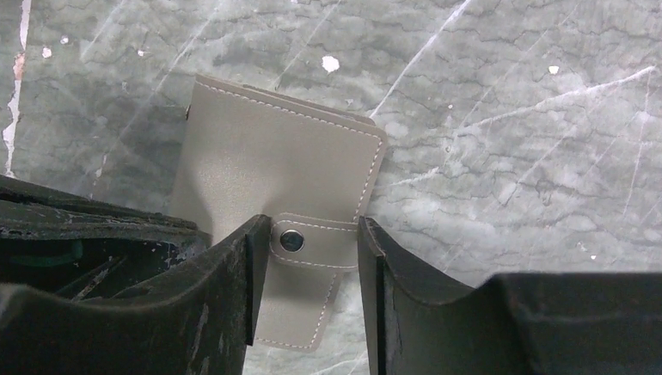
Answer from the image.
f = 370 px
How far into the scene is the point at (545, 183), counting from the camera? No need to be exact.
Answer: 17cm.
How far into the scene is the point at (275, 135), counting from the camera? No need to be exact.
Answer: 15cm.
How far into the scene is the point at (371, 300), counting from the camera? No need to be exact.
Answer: 11cm.
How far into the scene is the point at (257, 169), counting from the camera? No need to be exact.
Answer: 15cm.
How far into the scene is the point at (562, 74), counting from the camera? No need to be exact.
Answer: 16cm.
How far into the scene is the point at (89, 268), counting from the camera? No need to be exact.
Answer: 11cm.
